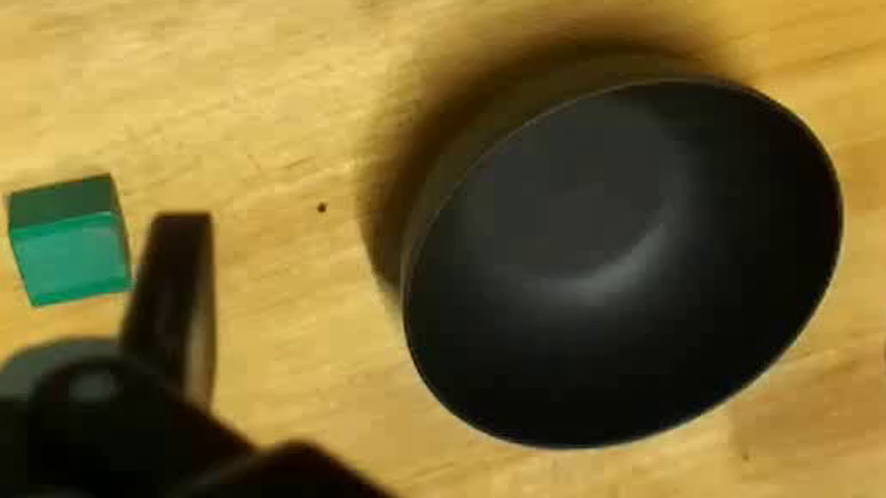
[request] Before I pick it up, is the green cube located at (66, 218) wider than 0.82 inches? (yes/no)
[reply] Yes.
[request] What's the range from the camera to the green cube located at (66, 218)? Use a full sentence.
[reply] The green cube located at (66, 218) sits 48.3 centimeters from the camera.
